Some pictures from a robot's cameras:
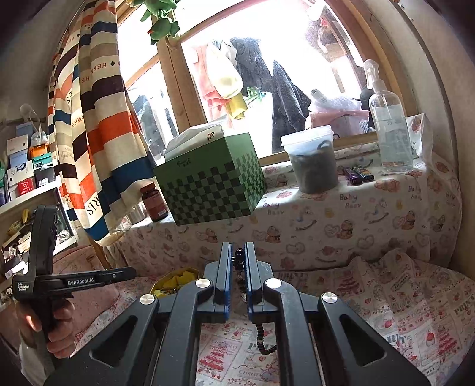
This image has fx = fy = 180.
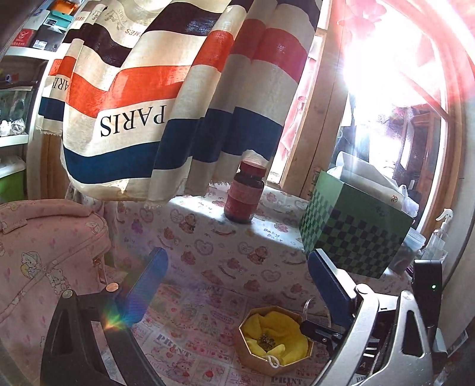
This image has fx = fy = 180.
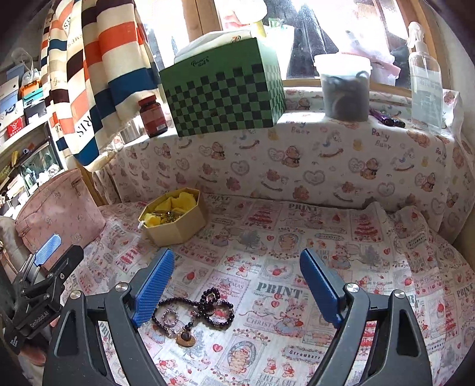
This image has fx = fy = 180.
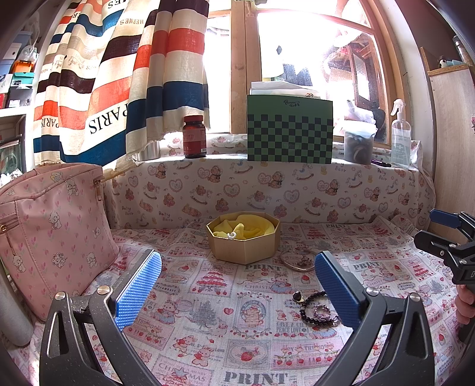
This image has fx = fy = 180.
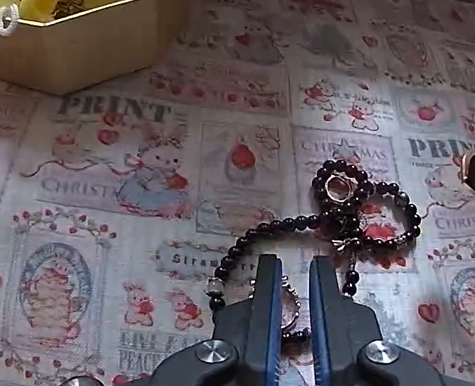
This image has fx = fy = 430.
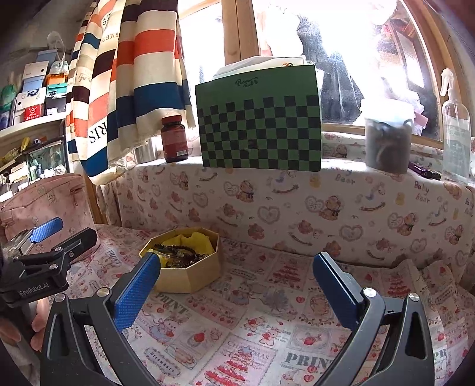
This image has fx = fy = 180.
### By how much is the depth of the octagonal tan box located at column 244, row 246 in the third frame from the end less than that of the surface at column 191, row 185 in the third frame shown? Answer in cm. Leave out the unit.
15.5

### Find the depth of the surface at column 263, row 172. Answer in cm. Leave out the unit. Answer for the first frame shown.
40.9

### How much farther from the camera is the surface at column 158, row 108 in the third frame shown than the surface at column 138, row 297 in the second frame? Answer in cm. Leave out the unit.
30.0

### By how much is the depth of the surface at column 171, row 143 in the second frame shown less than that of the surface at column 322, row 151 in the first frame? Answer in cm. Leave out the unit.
5.1

